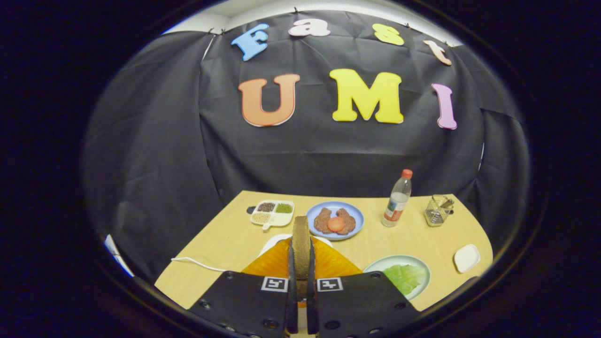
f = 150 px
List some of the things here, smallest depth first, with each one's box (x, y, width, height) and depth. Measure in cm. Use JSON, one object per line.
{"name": "clear plastic bottle", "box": [381, 169, 32, 58], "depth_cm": 40.1}
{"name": "red tomato slice", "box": [327, 216, 17, 16], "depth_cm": 47.0}
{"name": "brown meat patty", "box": [336, 208, 20, 27], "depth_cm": 48.3}
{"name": "brown meat patty", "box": [314, 208, 18, 26], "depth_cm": 50.1}
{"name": "white divided tray", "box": [250, 200, 44, 31], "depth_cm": 52.3}
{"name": "yellow letter M", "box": [330, 69, 74, 54], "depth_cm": 56.6}
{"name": "blue plate", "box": [307, 201, 57, 40], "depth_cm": 58.9}

